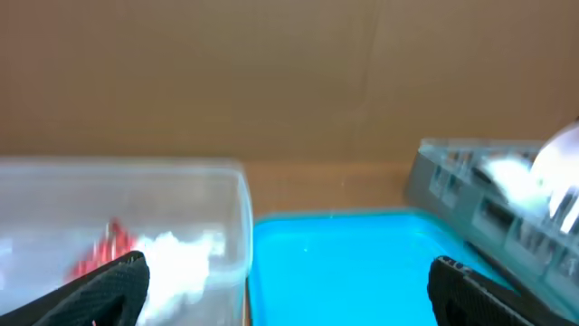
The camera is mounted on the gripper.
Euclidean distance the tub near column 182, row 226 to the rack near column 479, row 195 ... 41 centimetres
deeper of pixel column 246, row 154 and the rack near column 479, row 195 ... pixel column 246, row 154
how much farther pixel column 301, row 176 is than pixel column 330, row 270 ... 24 centimetres
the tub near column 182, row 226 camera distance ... 40 centimetres
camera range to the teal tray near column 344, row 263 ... 38 centimetres
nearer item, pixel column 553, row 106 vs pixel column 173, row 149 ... pixel column 173, row 149
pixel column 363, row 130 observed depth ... 67 centimetres
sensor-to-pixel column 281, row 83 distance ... 58 centimetres
